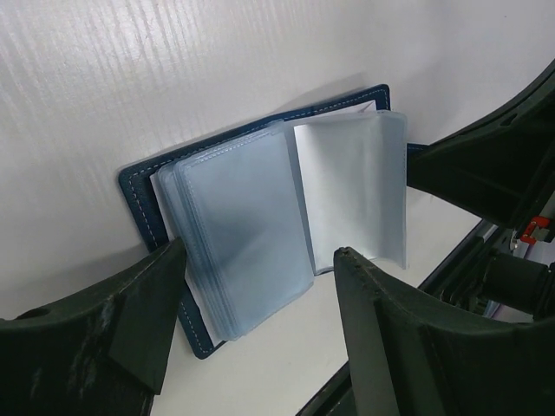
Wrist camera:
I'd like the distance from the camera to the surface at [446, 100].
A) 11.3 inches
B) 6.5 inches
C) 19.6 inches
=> A
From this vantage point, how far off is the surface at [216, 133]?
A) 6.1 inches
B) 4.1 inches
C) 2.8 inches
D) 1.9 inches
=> A
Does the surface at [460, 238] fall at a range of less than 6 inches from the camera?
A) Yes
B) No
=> B
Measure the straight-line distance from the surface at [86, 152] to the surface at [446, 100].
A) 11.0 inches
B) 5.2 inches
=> A
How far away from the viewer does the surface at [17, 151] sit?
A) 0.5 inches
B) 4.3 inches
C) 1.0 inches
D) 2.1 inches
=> B
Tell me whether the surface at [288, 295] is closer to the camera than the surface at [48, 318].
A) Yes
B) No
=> B
